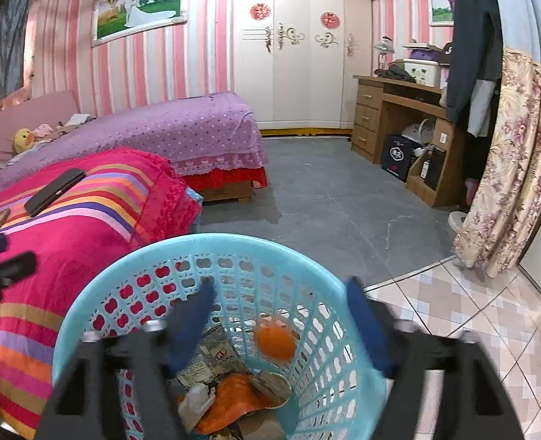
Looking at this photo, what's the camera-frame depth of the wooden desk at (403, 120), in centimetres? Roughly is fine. about 159 centimetres
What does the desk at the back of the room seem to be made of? It seems to be made of wood.
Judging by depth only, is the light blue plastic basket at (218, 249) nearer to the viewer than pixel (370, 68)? yes
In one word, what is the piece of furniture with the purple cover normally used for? Sleeping
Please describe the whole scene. A robot gripper is over a light blue basket with orange scraps and crumpled wrappers inside. Behind it is a bedroom with a red striped cover on the left, a purple-covered bed, white wardrobe doors and a desk. The walls have pink and white stripes, and the floor is partly grey and partly patterned tile.
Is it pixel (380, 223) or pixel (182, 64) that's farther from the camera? pixel (182, 64)
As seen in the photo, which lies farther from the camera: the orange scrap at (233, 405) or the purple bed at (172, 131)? the purple bed
